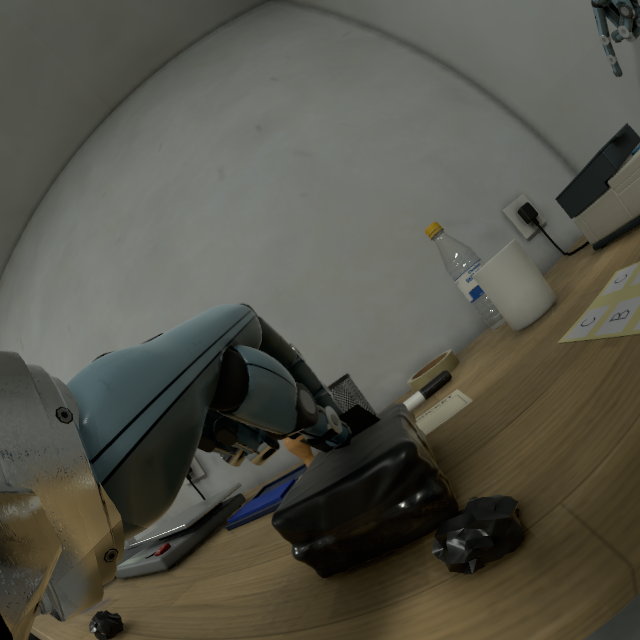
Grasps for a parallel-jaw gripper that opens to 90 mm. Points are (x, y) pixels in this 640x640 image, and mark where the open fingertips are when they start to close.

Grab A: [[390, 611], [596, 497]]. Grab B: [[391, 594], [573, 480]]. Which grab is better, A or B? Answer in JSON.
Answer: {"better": "B", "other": "slips"}

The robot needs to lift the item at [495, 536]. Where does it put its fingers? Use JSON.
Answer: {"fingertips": [[424, 597], [540, 485]]}

